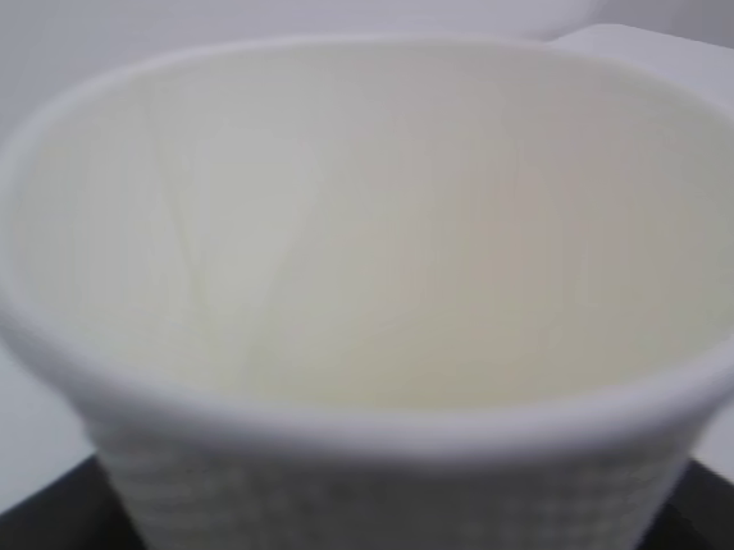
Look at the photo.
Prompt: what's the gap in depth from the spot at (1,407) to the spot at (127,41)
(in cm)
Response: roughly 10.2 centimetres

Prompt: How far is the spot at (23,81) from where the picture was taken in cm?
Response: roughly 32.2 centimetres

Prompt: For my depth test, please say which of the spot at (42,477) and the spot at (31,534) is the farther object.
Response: the spot at (42,477)

